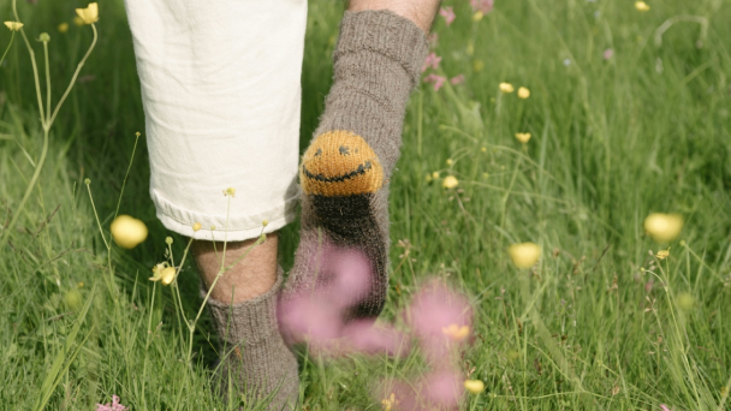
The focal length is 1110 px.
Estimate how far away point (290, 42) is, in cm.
98.3
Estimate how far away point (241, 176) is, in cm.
96.7
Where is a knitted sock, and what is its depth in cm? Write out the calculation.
Pixel: (358, 147)
Opposite edges: (346, 317), (385, 10)
Span in the image = √((385 - 346)² + (317 - 10)²) = 309 px
Real span ≈ 28.0 cm
Depth = focal length × real span / span in the image = 1110 × 28.0 / 309 = 100.6 cm
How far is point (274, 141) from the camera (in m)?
0.983
